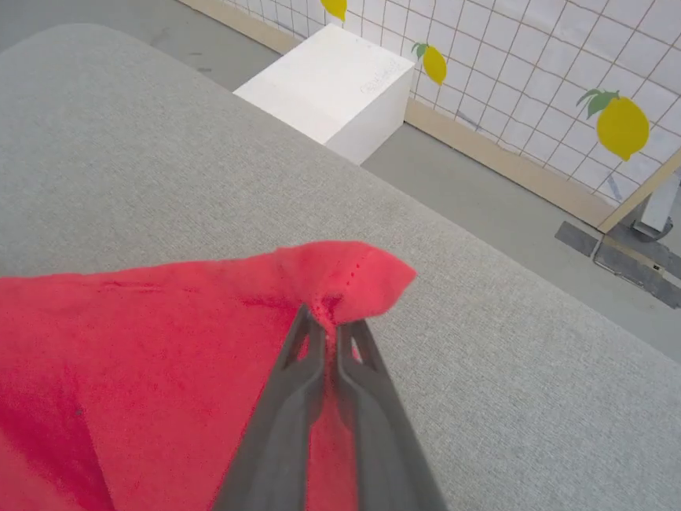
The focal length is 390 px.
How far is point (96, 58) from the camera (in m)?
0.45
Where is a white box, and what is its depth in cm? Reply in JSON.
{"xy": [331, 88], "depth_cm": 74.1}
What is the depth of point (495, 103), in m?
0.72
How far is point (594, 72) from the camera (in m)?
0.58
